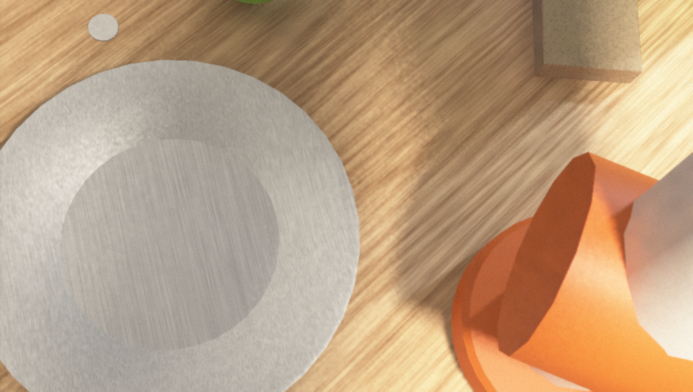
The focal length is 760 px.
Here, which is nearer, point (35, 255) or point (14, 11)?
point (35, 255)

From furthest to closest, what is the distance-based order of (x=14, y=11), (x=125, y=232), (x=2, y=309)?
1. (x=14, y=11)
2. (x=125, y=232)
3. (x=2, y=309)

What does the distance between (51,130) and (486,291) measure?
0.290 metres

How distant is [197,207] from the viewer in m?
0.489

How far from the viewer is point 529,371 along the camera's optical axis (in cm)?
44.8

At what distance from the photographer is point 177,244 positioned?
48.1 centimetres

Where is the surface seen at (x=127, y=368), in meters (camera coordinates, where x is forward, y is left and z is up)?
(0.453, 0.131, -0.103)

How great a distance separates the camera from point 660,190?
30.0 centimetres

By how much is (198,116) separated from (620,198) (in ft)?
0.921

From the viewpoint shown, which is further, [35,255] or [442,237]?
[442,237]

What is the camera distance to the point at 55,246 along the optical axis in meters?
0.473

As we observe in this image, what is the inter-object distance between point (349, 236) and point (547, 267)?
15.9 centimetres

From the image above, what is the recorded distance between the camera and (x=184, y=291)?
0.473 meters

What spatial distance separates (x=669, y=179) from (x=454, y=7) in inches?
11.35

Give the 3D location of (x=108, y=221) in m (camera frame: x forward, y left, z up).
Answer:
(0.481, 0.150, -0.016)

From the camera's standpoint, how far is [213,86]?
19.72 inches

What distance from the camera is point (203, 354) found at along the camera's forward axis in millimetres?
462
